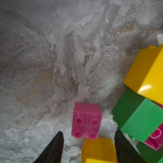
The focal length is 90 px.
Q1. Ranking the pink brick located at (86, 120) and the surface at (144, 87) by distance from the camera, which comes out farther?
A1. The pink brick located at (86, 120).

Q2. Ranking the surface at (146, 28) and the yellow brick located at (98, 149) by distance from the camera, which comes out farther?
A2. The yellow brick located at (98, 149).

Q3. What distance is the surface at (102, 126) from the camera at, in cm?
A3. 12.3 cm.

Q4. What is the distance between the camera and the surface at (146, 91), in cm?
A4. 7.5 cm.

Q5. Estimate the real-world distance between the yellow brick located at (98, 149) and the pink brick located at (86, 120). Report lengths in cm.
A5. 4.5 cm.

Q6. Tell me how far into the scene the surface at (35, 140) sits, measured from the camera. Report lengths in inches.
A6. 5.2 in.

